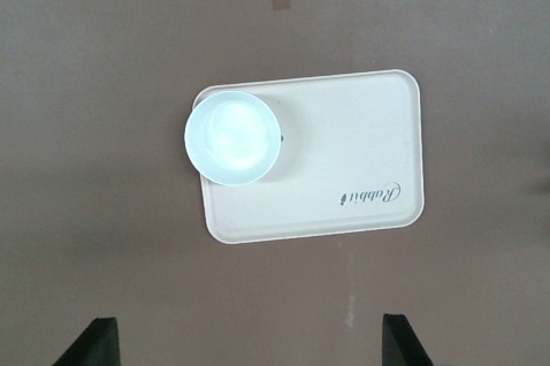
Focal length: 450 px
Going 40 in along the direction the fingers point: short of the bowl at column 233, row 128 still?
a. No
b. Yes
a.
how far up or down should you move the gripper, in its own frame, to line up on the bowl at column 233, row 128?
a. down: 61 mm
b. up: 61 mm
b.
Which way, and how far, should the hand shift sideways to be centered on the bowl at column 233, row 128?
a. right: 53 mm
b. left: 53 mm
b.
